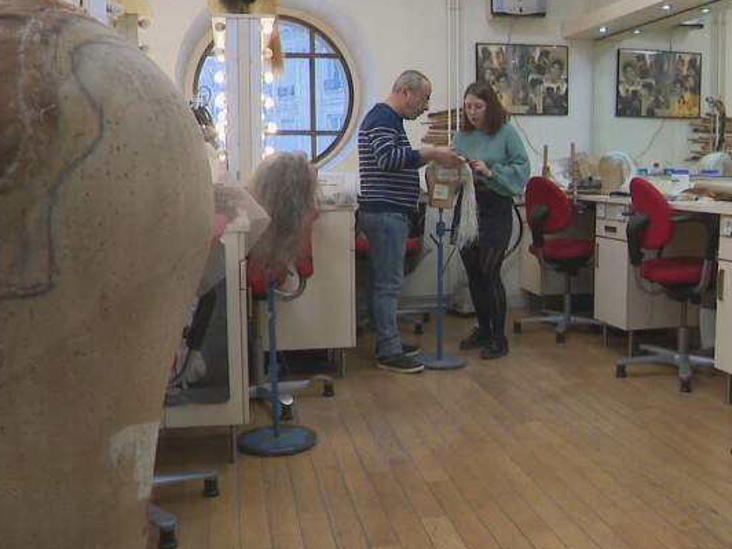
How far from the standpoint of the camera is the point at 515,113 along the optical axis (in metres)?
6.33

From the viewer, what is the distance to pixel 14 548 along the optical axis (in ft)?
2.23

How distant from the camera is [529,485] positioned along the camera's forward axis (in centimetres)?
281

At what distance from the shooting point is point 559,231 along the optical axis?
16.8 feet

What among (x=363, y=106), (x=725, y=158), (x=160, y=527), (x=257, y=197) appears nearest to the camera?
(x=160, y=527)

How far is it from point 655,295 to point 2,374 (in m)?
4.29

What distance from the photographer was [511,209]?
185 inches

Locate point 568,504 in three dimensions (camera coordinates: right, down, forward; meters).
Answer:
(0.64, 0.72, 2.63)

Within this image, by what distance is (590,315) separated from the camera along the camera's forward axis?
5.77 meters

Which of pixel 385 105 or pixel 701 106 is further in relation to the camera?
pixel 701 106

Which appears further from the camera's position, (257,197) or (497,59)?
(497,59)

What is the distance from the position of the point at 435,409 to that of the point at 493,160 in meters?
1.57

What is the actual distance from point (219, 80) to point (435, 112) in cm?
281

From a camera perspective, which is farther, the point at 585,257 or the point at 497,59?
the point at 497,59

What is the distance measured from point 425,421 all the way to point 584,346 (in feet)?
5.94

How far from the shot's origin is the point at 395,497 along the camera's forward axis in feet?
8.94

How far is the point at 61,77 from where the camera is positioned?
60 cm

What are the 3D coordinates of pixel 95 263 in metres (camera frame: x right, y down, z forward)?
(-0.20, -0.01, 0.62)

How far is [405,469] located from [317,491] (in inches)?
13.9

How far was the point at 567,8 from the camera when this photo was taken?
6.45 m

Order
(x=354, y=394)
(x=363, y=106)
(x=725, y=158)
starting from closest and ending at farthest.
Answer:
(x=354, y=394)
(x=725, y=158)
(x=363, y=106)

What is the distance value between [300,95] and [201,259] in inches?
232

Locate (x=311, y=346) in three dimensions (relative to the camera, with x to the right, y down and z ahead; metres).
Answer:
(-0.26, 0.35, 4.14)
